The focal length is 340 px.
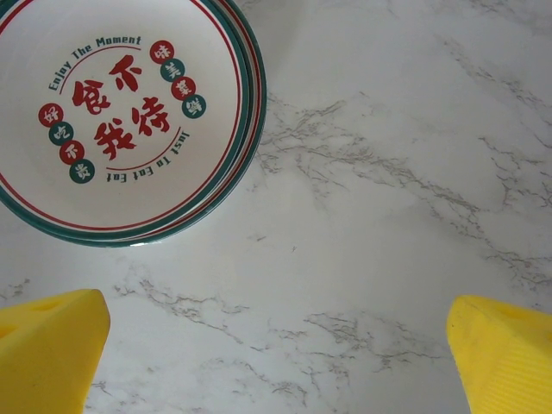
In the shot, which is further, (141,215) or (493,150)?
(493,150)

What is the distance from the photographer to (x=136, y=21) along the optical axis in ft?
0.73

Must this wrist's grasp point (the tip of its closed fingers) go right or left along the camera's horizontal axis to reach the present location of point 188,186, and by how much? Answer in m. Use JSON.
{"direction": "left", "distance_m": 0.056}

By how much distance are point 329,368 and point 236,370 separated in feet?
0.21

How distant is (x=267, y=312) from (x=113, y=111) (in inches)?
6.84

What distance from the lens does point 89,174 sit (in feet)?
0.72

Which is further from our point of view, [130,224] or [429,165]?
[429,165]

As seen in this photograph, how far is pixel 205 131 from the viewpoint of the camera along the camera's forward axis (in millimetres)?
221

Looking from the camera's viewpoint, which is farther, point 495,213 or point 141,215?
point 495,213

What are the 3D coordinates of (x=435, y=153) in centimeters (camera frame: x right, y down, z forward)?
(11.9, -3.9, 24.7)

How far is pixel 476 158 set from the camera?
0.810ft

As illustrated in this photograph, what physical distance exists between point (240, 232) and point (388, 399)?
158 millimetres

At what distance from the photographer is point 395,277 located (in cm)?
24.2

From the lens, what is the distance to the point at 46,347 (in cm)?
7.2

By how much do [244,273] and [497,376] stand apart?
0.18 meters

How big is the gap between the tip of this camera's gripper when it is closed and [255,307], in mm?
152

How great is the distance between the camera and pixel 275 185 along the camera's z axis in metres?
0.25

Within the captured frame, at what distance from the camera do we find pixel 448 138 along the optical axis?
248mm

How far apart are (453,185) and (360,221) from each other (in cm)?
7.3

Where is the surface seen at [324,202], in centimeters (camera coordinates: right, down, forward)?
(3.6, -0.2, 24.5)

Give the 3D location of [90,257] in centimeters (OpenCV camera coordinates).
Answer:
(-13.4, 3.8, 24.3)

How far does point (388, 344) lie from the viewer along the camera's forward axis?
0.784ft

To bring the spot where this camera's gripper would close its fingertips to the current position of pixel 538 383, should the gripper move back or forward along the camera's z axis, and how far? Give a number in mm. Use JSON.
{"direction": "back", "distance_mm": 32}

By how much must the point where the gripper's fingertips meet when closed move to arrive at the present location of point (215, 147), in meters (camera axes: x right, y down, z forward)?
(-0.039, -0.066, 0.120)

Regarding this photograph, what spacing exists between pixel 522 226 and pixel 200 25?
0.27m
